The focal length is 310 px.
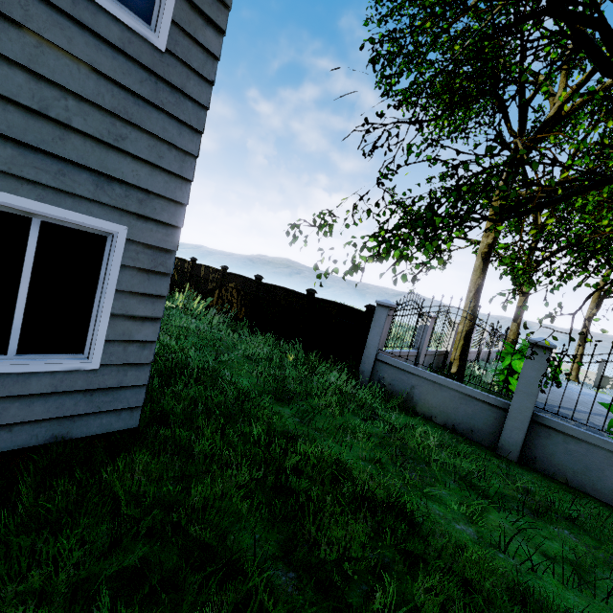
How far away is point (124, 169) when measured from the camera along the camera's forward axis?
276 centimetres

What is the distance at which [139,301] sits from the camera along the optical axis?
312 centimetres

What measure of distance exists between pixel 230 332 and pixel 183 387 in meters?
5.15

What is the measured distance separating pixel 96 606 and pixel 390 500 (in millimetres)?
2772

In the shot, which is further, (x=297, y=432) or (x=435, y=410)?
(x=435, y=410)

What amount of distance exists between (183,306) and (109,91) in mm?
10342

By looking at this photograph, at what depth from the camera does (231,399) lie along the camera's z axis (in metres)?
5.03

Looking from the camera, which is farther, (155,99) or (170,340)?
(170,340)

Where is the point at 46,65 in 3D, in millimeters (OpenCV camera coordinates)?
(-1912, -1771, 2254)

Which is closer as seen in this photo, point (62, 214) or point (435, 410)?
point (62, 214)

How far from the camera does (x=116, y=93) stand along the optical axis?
259 cm

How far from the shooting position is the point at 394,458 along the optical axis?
14.7ft

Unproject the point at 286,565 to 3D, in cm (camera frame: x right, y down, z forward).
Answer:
(-16, 208, 246)

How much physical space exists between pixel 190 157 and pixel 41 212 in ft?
4.60

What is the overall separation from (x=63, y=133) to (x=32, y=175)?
1.36 ft

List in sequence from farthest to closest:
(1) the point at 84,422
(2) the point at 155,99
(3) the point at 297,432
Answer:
(3) the point at 297,432
(1) the point at 84,422
(2) the point at 155,99

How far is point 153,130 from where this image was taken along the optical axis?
2.85 meters

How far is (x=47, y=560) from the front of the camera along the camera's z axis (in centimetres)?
204

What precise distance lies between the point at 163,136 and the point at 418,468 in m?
4.93

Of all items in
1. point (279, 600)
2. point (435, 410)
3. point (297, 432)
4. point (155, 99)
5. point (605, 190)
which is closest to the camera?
point (279, 600)

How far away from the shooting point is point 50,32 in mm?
2227

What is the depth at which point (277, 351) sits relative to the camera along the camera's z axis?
8531 mm

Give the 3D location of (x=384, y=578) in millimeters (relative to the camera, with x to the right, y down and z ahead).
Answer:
(652, 2276, 2561)
